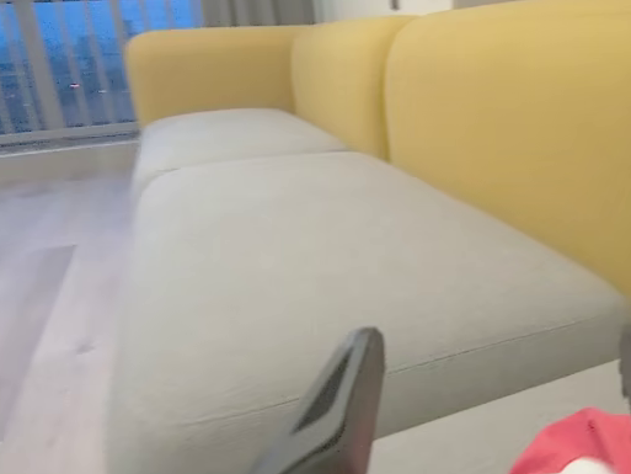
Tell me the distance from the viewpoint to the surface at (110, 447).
60.5 centimeters
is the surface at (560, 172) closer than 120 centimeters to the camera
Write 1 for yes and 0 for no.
1
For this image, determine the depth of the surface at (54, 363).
140.9 centimeters
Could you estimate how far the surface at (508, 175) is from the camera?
91.2 centimeters
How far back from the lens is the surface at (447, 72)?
110.8 centimeters
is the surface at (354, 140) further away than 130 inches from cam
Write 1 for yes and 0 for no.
0
